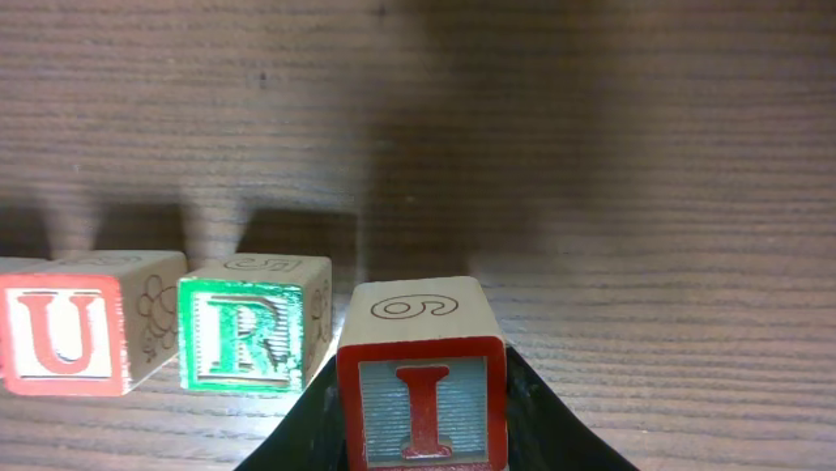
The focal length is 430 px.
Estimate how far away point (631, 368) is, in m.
0.130
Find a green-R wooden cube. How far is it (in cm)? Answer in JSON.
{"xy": [254, 298], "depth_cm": 9.7}
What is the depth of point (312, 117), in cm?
12.1
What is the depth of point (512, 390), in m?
0.075
